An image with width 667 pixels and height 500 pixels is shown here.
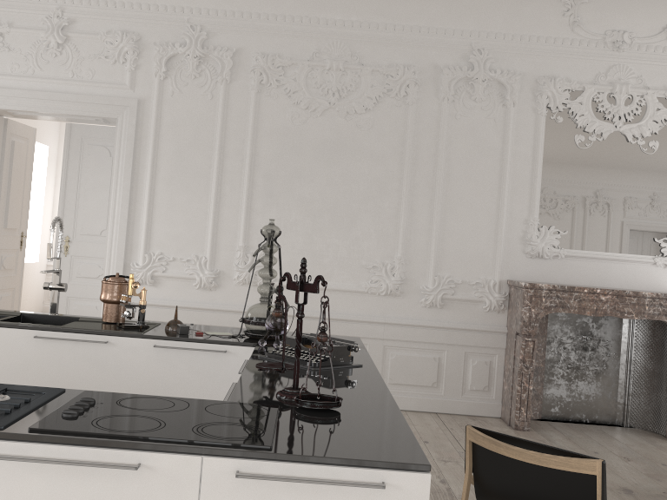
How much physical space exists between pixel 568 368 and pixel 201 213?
363cm

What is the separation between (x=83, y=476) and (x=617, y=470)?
456cm

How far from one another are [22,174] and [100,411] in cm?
621

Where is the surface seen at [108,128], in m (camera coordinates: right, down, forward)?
(-2.19, -1.18, 7.40)

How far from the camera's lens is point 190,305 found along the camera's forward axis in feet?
22.4

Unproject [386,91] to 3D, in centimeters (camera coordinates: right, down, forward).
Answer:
(48, -143, 690)

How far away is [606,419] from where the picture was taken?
7123 millimetres

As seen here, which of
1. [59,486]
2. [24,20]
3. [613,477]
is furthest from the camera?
[24,20]

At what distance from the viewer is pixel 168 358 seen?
13.0 feet

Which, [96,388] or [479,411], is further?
[479,411]

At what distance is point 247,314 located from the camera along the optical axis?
4.14m

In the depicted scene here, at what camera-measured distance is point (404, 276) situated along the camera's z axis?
6920 mm

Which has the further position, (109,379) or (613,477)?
(613,477)

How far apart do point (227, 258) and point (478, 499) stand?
4.23 meters

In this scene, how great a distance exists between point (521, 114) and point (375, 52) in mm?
1438

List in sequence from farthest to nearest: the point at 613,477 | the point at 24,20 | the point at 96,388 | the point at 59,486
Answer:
the point at 24,20, the point at 613,477, the point at 96,388, the point at 59,486

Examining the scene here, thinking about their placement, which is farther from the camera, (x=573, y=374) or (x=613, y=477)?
(x=573, y=374)

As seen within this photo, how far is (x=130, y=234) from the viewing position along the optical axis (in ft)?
22.5

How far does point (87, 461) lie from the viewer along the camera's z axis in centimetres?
193

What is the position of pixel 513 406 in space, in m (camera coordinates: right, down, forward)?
(1.53, 1.33, 6.60)

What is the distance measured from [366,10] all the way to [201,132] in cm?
186

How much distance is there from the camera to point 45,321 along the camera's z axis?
14.6ft

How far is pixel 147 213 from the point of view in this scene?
6831mm
